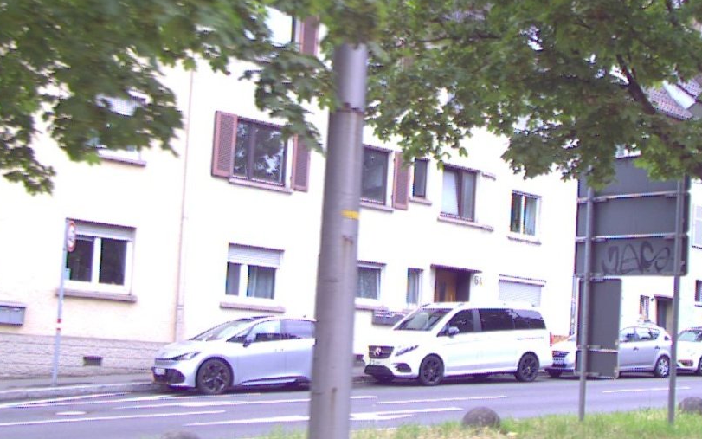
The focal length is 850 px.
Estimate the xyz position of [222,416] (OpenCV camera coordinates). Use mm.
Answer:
(-1756, 2588, 11419)

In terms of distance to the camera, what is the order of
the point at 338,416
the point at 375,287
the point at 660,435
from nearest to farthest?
1. the point at 338,416
2. the point at 660,435
3. the point at 375,287

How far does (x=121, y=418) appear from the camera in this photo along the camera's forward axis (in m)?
11.2

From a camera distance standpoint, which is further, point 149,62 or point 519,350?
point 519,350

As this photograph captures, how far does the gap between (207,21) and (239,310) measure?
1839 centimetres

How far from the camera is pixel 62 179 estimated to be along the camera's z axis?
18.5 m

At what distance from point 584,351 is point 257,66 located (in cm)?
771

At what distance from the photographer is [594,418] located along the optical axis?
32.3 feet

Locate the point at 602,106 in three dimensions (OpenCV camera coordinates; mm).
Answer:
(2000, -852, 6939)

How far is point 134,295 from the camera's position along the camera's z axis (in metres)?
19.2

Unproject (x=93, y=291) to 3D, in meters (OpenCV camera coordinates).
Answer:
(-5.69, 1.52, 18.68)

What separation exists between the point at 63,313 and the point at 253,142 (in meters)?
9.34

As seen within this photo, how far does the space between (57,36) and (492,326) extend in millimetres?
17938

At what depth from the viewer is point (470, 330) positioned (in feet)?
66.5

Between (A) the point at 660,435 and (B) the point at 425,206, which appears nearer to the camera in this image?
(A) the point at 660,435

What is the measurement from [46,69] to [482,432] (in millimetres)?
6514

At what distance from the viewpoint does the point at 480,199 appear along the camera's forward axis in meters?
25.5

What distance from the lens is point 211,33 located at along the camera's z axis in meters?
2.80

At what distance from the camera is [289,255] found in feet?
71.0

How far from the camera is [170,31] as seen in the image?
9.55 feet

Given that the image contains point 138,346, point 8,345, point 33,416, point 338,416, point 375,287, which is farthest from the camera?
point 375,287

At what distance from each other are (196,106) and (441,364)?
27.1 ft

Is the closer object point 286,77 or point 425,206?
point 286,77
